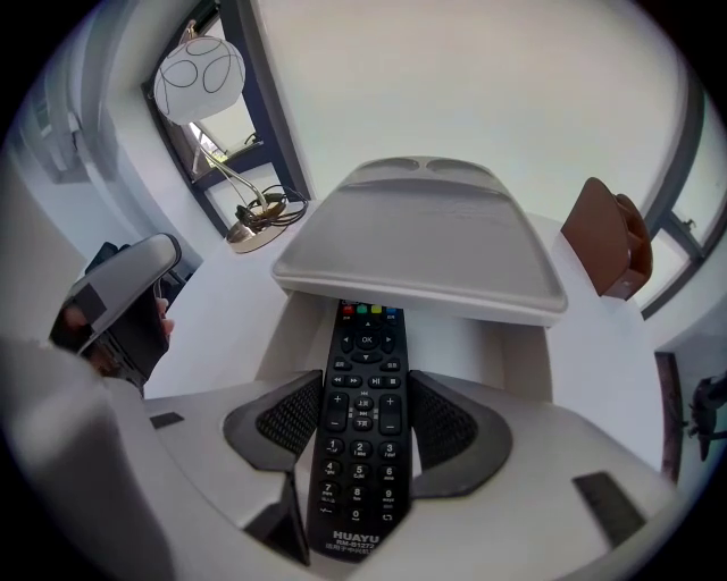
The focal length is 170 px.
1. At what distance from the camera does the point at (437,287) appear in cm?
8.3 cm
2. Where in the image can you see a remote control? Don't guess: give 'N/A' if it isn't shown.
(360,444)
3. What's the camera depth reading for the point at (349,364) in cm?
10.4 cm
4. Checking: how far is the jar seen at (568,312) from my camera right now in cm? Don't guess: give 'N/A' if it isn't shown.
N/A
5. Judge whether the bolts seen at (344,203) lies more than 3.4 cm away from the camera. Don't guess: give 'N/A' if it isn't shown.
N/A
